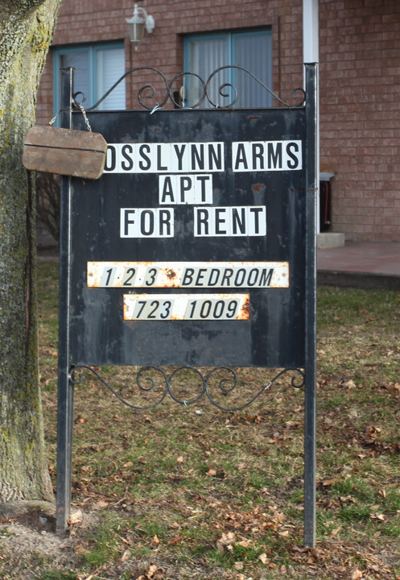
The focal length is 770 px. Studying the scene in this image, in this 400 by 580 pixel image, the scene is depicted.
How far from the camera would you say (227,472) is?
4.19m

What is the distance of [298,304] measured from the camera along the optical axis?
10.8 feet

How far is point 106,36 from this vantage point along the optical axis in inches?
585

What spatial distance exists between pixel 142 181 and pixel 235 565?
1.67 m

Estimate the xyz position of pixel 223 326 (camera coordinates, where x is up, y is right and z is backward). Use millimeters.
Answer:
(-159, 102, -3328)

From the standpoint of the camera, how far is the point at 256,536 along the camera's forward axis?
11.3ft

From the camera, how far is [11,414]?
3541 millimetres

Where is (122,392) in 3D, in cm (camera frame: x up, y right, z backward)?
(-76, -57, -563)

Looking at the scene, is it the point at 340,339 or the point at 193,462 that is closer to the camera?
the point at 193,462

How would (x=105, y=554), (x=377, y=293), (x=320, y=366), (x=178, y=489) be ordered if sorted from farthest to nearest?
(x=377, y=293) > (x=320, y=366) > (x=178, y=489) > (x=105, y=554)

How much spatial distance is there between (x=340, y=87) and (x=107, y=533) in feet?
34.7

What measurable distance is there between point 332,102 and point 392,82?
1.02m

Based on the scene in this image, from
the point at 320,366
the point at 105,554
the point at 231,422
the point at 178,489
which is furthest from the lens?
the point at 320,366

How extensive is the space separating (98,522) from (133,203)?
1.51 meters

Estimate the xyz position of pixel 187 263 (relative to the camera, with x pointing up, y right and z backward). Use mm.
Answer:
(113, -56, -3312)

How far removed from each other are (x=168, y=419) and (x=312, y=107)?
258 cm

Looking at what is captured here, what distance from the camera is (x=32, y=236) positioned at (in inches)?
143

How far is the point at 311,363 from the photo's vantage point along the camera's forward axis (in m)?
3.26

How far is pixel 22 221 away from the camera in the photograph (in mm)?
3564

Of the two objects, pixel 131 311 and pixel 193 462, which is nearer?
pixel 131 311

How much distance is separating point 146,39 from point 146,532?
12459 millimetres

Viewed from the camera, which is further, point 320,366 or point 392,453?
point 320,366

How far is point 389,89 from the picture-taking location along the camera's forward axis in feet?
40.4
